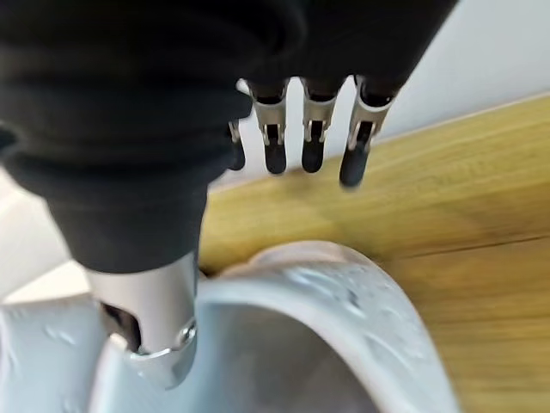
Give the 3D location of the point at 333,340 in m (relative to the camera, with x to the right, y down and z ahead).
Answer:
(0.022, 0.037, 0.081)

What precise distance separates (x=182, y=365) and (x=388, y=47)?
9.7 centimetres

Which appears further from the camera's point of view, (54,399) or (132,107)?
(54,399)

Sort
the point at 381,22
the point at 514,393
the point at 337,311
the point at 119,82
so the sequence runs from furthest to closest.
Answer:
the point at 514,393 → the point at 337,311 → the point at 381,22 → the point at 119,82

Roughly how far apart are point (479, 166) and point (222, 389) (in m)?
0.152

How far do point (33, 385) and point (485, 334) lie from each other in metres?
0.175

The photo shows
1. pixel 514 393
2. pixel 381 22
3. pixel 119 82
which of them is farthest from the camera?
pixel 514 393

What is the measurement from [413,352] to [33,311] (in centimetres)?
12.7

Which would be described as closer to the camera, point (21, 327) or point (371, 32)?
point (371, 32)

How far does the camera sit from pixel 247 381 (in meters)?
0.105

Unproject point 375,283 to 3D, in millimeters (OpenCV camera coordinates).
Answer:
(44, 25, 105)

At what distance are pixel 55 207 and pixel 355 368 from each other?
8.4 centimetres

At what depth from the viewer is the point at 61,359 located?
85 mm

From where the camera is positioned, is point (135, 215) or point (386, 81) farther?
point (386, 81)

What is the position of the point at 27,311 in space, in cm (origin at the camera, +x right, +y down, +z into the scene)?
(-8.2, 3.3, 9.4)

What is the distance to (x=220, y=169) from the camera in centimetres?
5.9

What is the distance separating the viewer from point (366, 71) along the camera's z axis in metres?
0.073

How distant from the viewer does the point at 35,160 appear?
4.5 centimetres

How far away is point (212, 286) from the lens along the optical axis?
94mm

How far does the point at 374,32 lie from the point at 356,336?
0.264 ft

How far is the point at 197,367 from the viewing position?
0.102 metres

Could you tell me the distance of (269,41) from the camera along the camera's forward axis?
0.054m

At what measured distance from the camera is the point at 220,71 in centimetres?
5.0
